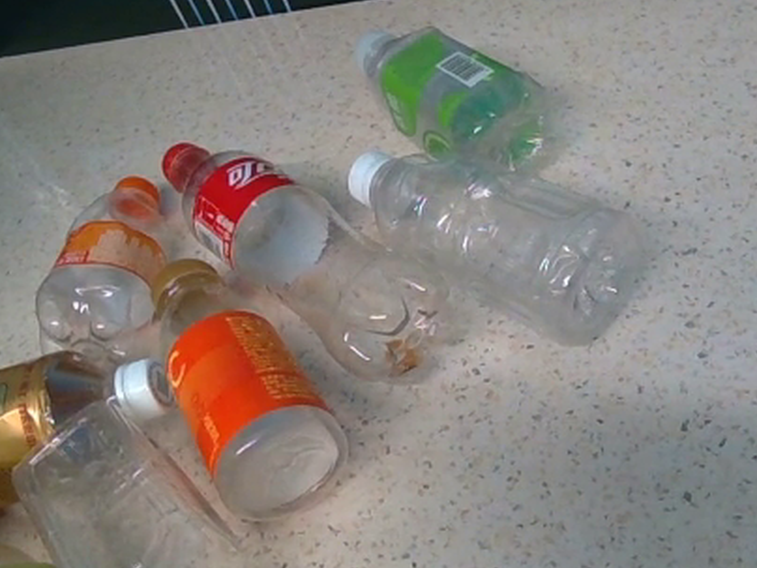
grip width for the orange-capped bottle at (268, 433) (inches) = 2.1
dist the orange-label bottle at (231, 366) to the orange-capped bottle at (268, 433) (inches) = 1.6
